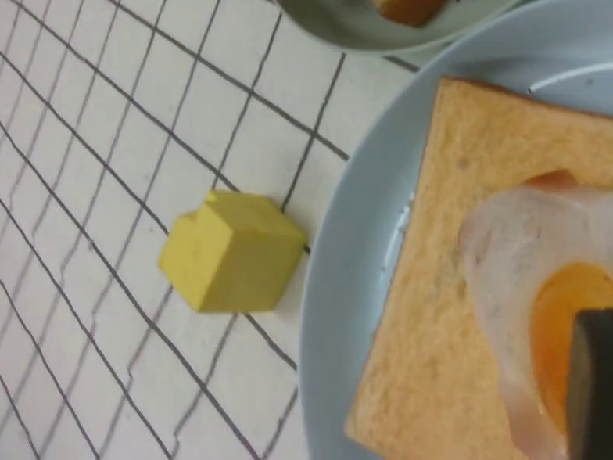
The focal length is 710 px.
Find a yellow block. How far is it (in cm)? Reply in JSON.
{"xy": [233, 247], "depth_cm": 25.1}
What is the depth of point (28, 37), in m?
0.488
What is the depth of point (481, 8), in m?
0.223
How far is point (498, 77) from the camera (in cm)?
20.8
